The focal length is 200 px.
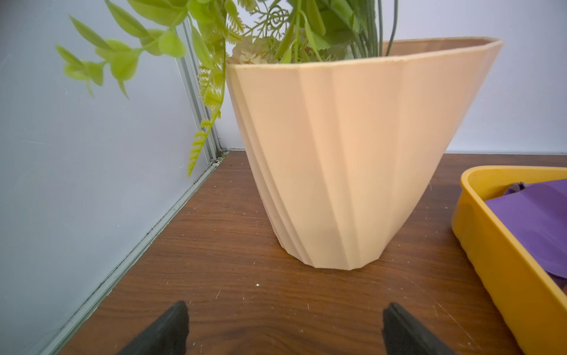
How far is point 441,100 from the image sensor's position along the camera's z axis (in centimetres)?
11.1

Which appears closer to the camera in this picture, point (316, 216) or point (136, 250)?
point (316, 216)

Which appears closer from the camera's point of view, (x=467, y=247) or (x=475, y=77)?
(x=475, y=77)

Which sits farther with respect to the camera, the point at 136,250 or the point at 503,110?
the point at 503,110

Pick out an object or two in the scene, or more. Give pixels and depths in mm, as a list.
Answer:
- yellow box (490, 246): 172 mm

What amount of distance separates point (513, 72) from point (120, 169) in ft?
2.211

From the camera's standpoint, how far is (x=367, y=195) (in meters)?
0.143

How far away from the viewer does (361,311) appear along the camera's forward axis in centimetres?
18.0

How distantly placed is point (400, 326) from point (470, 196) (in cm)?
18.6

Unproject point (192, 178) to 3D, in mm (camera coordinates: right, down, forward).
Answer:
(-201, -10, 442)

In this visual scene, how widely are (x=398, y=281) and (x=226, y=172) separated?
1.110ft

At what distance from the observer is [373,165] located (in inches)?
5.01

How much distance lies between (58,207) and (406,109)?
0.366 meters

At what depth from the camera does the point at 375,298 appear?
188mm

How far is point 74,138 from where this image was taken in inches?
9.84

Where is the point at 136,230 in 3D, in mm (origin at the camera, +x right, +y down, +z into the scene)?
(-243, 73, 329)

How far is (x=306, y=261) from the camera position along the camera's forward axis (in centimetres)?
21.4

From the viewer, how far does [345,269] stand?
20.8 cm
